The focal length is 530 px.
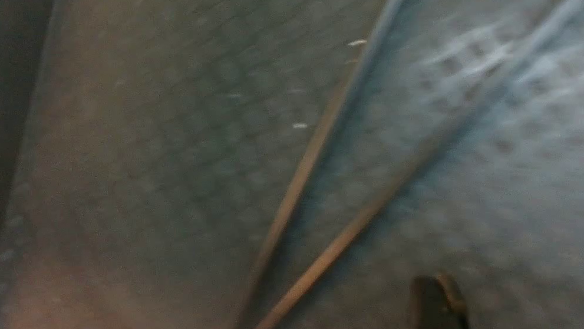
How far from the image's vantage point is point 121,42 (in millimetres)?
232

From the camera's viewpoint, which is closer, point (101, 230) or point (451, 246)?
point (451, 246)

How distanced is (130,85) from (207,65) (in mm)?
35

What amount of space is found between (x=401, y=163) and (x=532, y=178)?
0.149 feet

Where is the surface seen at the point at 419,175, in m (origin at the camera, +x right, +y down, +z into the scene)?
(0.046, 0.004, 0.191)

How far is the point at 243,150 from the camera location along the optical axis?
0.698ft

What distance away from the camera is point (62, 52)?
9.46 inches

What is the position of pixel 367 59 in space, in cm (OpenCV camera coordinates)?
(2.8, -3.9, 20.0)

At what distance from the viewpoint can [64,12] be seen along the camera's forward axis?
0.792ft

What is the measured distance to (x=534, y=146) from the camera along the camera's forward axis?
18.1 centimetres

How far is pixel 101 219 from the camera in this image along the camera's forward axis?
0.230 meters

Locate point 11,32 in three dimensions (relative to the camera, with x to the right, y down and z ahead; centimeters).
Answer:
(-11.5, -5.4, 23.0)

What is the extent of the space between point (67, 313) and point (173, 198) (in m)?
0.068

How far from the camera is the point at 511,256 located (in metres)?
0.180

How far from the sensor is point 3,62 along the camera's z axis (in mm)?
230

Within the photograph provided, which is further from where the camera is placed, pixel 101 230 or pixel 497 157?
pixel 101 230

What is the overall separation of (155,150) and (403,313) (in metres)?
0.118

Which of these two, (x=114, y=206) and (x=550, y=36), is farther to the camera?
(x=114, y=206)

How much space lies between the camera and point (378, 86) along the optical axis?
0.199 m

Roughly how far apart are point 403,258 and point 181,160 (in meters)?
0.097
